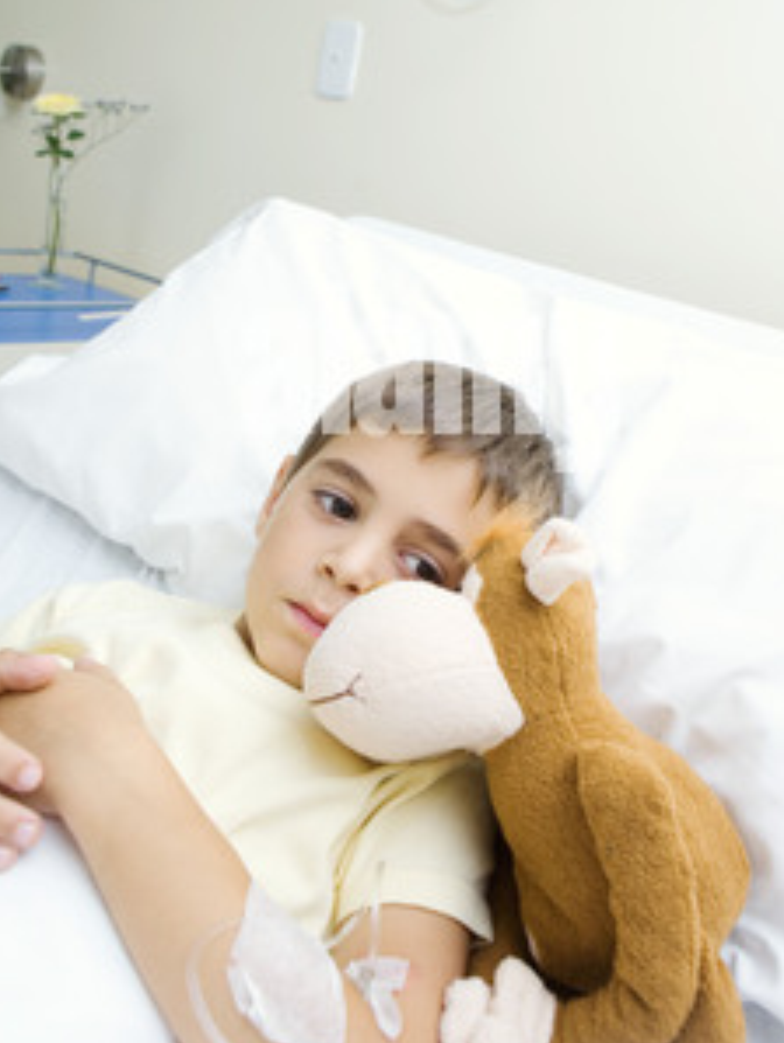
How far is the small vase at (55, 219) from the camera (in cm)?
170.6
